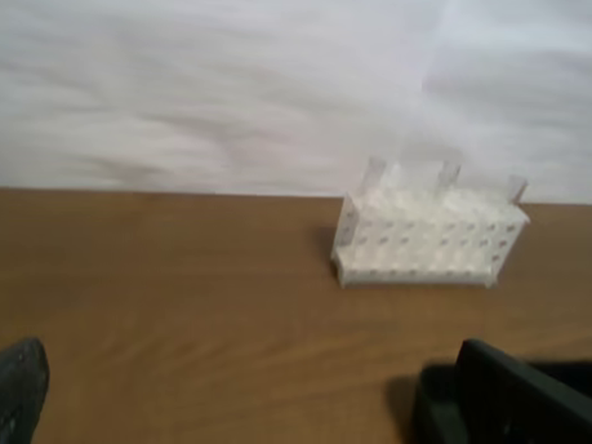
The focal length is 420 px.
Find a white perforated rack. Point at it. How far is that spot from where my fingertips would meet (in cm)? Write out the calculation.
Where the fingertips would meet: pixel (249, 367), depth ≈ 9.7 cm
White perforated rack: pixel (430, 235), depth ≈ 42.7 cm
Ahead = object depth - fingertip depth = 42.7 - 9.7 = 33.0 cm
Right of the fingertips ≈ 18.5 cm
Down from the fingertips ≈ -1.3 cm
Straight-line distance = √(ahead² + right² + down²) = √(33.0² + 18.5² + (-1.3)²) = 37.9 cm
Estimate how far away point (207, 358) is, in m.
0.35
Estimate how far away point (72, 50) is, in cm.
47.4
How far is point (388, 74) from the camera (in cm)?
52.3
